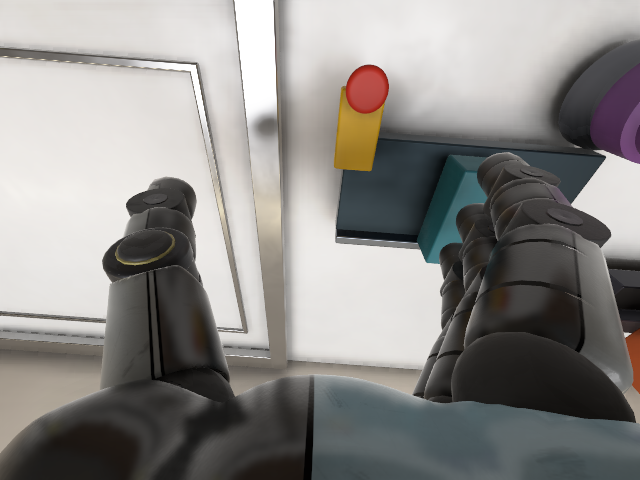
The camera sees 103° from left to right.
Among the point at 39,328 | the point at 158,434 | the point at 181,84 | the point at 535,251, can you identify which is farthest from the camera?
the point at 39,328

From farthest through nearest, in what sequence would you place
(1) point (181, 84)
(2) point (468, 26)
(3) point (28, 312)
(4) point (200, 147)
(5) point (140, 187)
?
1. (3) point (28, 312)
2. (5) point (140, 187)
3. (4) point (200, 147)
4. (1) point (181, 84)
5. (2) point (468, 26)

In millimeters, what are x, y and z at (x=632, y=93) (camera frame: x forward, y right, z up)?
(166, 201, 94)

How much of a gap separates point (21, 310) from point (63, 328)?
68 millimetres

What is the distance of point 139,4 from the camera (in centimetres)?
19.7

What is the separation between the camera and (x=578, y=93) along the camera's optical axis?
197mm

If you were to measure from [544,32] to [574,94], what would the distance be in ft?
0.173

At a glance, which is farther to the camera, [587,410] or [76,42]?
[76,42]

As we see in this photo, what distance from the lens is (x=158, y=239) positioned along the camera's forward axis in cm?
9.6

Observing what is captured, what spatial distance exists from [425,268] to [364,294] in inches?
3.78

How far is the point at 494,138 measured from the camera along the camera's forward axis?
245 mm

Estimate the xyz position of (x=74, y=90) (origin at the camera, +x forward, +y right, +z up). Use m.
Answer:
(0.235, -0.224, 0.137)

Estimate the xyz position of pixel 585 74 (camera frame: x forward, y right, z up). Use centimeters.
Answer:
(19.5, 20.1, 12.5)

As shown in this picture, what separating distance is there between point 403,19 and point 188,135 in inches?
8.38

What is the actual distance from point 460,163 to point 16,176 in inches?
18.09

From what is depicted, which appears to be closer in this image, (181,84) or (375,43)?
(375,43)

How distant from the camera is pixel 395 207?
0.831 feet

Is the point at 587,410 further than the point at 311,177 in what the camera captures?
No

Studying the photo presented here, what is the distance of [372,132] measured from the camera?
0.600 ft

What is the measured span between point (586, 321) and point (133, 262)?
121mm

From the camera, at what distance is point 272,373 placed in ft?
1.623

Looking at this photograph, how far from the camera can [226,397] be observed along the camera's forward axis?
0.214 ft

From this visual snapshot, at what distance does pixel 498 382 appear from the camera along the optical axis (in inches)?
1.65
